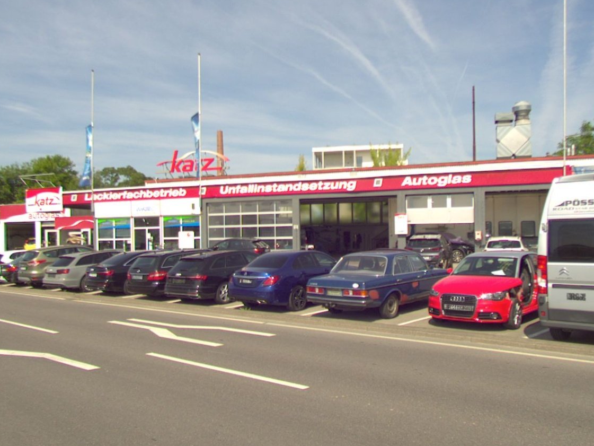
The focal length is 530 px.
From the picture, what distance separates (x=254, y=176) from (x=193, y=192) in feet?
20.6

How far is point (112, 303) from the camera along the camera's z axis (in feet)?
49.4

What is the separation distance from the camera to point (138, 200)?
31907 mm

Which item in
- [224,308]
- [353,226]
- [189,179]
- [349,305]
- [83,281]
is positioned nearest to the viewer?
[349,305]

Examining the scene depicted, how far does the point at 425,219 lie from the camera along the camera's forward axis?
1060 inches

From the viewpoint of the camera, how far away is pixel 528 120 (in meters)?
37.1

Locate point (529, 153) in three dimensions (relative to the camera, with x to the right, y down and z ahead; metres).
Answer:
(15.95, -4.64, 37.03)

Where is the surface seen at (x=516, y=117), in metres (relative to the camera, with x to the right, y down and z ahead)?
(15.37, -7.11, 37.66)

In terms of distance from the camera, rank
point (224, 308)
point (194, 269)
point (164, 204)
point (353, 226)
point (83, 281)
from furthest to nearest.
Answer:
point (353, 226) > point (164, 204) > point (83, 281) > point (194, 269) > point (224, 308)

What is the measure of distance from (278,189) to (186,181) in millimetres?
11029

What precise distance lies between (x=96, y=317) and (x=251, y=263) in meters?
3.99

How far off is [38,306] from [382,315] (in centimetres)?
931

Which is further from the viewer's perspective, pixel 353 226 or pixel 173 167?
pixel 353 226

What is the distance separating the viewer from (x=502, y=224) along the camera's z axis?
31011 mm

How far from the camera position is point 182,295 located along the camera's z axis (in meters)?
14.5

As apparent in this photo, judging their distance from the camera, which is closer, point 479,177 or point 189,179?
point 479,177

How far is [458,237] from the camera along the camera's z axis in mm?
27595

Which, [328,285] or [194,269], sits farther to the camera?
[194,269]

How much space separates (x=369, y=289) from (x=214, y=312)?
12.9ft

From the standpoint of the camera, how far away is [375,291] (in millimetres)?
11107

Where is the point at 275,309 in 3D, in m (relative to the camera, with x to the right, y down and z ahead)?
(-0.53, 2.10, 13.18)

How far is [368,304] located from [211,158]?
91.0 feet

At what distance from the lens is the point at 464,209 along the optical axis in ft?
86.6
